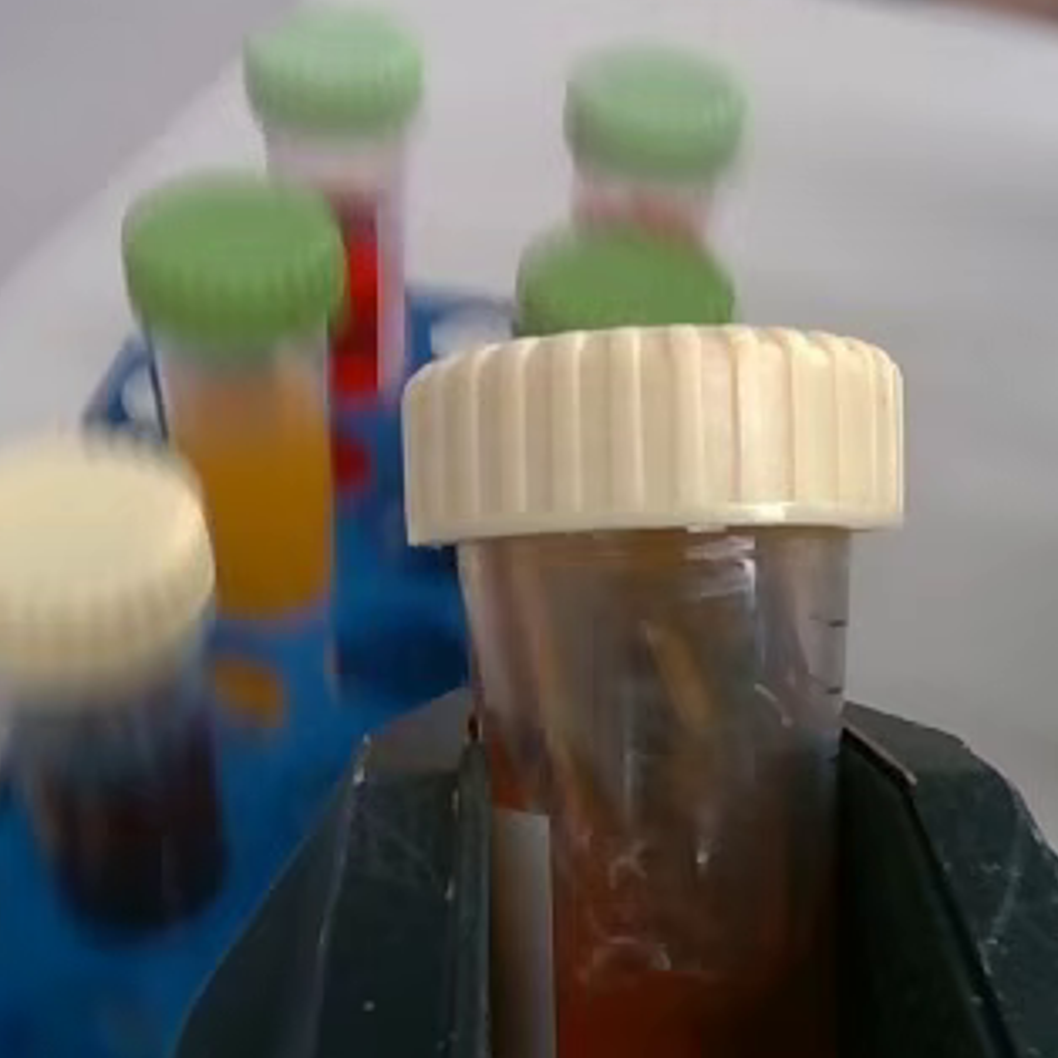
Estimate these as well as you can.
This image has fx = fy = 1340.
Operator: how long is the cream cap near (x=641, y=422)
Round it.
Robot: 3 centimetres.
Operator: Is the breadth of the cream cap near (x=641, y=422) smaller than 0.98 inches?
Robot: Yes.
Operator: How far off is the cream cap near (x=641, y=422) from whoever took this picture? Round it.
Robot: 7 centimetres.
